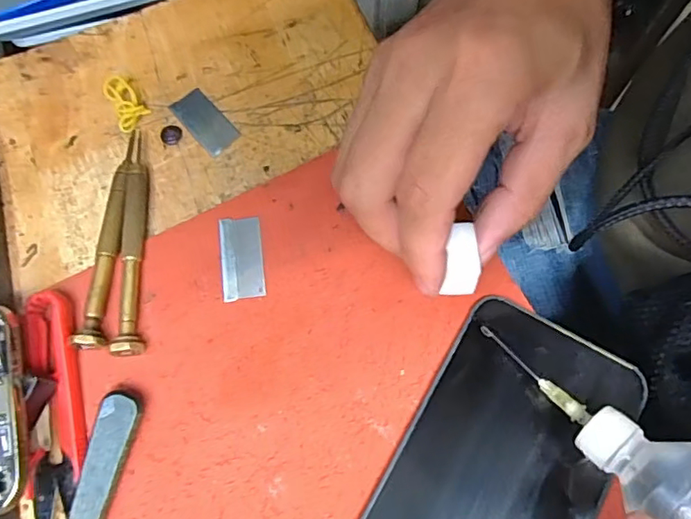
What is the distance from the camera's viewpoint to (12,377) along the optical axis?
0.657 ft

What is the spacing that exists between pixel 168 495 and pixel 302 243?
0.390 feet

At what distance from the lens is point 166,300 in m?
0.24

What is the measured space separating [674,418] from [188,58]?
0.958ft

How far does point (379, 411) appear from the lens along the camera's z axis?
0.727 feet

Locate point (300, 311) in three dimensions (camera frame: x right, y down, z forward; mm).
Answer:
(-20, 23, 236)

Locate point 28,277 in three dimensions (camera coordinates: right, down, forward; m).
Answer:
(-0.149, 0.009, 0.250)

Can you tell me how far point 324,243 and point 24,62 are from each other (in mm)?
195

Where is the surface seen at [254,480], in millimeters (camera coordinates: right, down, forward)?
(-37, 89, 215)

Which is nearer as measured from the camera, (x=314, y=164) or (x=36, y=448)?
(x=36, y=448)

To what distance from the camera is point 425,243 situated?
18.5 centimetres

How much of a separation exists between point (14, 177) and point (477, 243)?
0.23 meters

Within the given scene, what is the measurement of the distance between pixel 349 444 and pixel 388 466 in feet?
0.06

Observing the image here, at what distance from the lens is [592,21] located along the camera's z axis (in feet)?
0.61

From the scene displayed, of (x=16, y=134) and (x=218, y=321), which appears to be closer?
(x=218, y=321)

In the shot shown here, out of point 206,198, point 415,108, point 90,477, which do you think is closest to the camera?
point 415,108

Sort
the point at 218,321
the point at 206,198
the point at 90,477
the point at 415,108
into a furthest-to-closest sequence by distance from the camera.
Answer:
the point at 206,198 → the point at 218,321 → the point at 90,477 → the point at 415,108

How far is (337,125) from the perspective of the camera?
0.884 feet

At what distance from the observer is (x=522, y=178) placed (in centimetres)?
20.2

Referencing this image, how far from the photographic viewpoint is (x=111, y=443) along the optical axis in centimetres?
20.8

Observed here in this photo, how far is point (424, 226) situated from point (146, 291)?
13.4 centimetres

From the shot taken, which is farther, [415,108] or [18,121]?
[18,121]

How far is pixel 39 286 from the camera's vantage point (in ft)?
0.81
